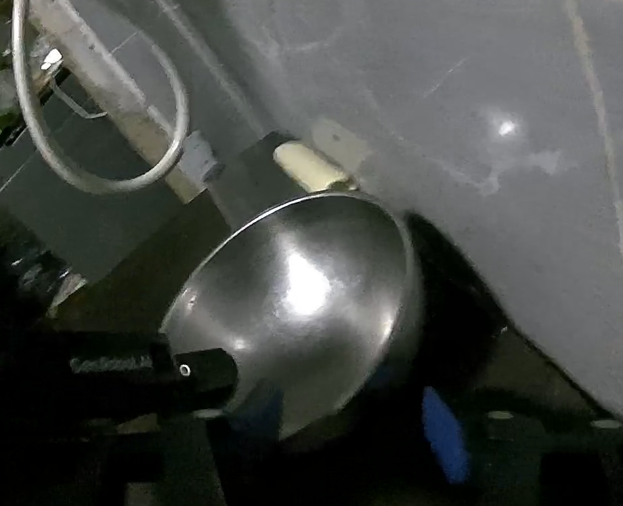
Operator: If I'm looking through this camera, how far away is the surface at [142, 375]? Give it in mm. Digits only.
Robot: 143
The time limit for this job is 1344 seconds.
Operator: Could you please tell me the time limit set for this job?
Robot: 1344 seconds
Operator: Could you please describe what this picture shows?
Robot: A shiny metal bowl sits tilted in the view on a dark surface beside a grey wall, with a cream-coloured cylindrical object behind it, a looped pale hose or cable at the upper left, and dark gripper parts in the foreground.
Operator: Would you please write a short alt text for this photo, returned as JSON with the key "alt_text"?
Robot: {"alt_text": "Shiny metal bowl on a dark surface next to a grey wall, seen from a gripper camera"}
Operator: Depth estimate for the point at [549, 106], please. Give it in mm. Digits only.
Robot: 76
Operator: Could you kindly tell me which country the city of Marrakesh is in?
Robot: Marrakesh is in Morocco.
